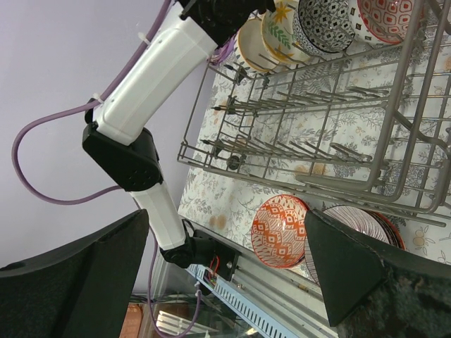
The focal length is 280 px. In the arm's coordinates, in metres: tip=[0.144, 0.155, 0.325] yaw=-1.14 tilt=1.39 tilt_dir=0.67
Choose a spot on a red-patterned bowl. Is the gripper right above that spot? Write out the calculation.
Red-patterned bowl: at (277, 236)
Spot straight below the gripper: (441, 251)
Error right in the picture ~ -0.227 m
Error up in the picture ~ 0.046 m
Picture right, in the arm's axes = (cos(yaw), sin(yaw)) = (cos(-1.14), sin(-1.14)) = (0.418, -0.909)
Picture up, in the arm's axes = (-sin(yaw), cos(yaw)) = (0.909, 0.418)
Move = error right * picture right + error up * picture up = -0.227 * (0.418, -0.909) + 0.046 * (0.909, 0.418) = (-0.053, 0.226) m
Goal = tip + move = (0.144, 0.155) + (-0.053, 0.226) = (0.091, 0.381) m
Distance to move = sqrt((-0.053)**2 + 0.226**2) = 0.232 m
Lined up (within 0.02 m)? 0.232 >= 0.02, so no
